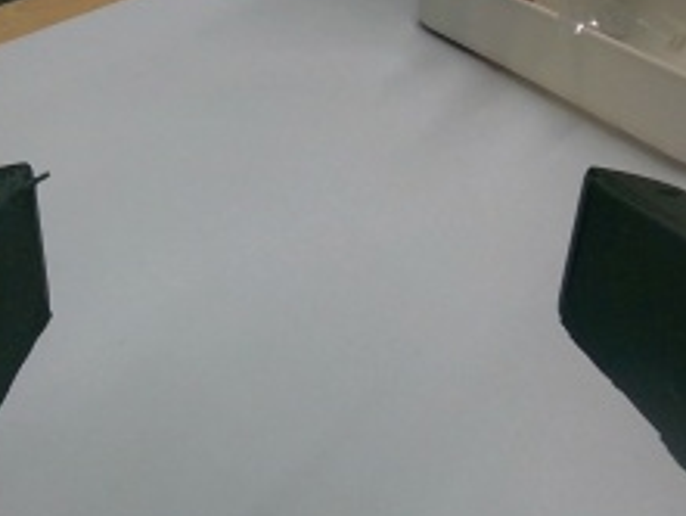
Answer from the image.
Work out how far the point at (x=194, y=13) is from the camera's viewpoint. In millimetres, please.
431

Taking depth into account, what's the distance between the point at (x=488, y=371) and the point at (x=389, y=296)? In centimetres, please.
5.0

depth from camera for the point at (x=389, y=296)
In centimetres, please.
29.4

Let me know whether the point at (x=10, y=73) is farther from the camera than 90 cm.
no

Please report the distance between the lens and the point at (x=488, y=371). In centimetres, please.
27.8

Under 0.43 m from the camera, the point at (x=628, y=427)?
yes

